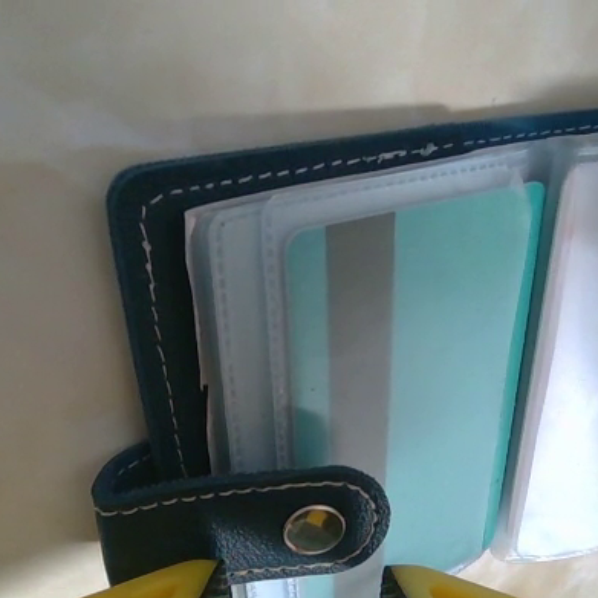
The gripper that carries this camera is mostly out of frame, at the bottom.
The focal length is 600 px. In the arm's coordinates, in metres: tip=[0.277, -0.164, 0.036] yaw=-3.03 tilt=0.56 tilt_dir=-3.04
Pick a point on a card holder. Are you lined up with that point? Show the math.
Card holder: pixel (146, 306)
Where the gripper would land: (293, 576)
Offset right in the picture ≈ -0.014 m
Offset up in the picture ≈ 0.045 m
Picture right, in the arm's axes = (cos(yaw), sin(yaw)) = (cos(-3.03), sin(-3.03)) = (-0.994, -0.111)
Picture up, in the arm's axes = (-sin(yaw), cos(yaw)) = (0.111, -0.994)
Move = offset right × picture right + offset up × picture up = -0.014 × (-0.994, -0.111) + 0.045 × (0.111, -0.994) = (0.019, -0.043) m
Target = tip + move = (0.277, -0.164) + (0.019, -0.043) = (0.296, -0.207) m
Length of the move = √(0.019² + (-0.043)²) = 0.047 m
Lined up (within 0.02 m)? 0.047 ≥ 0.02, so no
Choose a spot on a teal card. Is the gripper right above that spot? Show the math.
Teal card: pixel (448, 352)
Where the gripper would land: (293, 576)
Offset right in the picture ≈ 0.036 m
Offset up in the picture ≈ 0.028 m
Picture right, in the arm's axes = (cos(yaw), sin(yaw)) = (cos(-3.03), sin(-3.03)) = (-0.994, -0.111)
Picture up, in the arm's axes = (-sin(yaw), cos(yaw)) = (0.111, -0.994)
Move = offset right × picture right + offset up × picture up = 0.036 × (-0.994, -0.111) + 0.028 × (0.111, -0.994) = (-0.033, -0.032) m
Target = tip + move = (0.277, -0.164) + (-0.033, -0.032) = (0.244, -0.196) m
Length of the move = √((-0.033)² + (-0.032)²) = 0.046 m
Lined up (within 0.02 m)? 0.046 ≥ 0.02, so no
